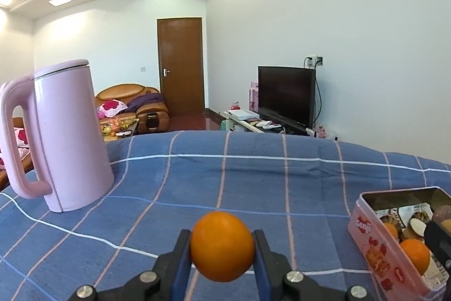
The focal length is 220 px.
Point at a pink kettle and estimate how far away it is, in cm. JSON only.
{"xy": [56, 99], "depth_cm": 20.7}
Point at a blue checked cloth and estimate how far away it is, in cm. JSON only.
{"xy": [307, 208], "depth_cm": 26.7}
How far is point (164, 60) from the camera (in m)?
3.58
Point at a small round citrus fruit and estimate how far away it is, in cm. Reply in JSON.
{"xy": [223, 250], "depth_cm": 9.7}
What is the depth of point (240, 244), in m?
0.10
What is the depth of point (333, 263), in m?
0.19
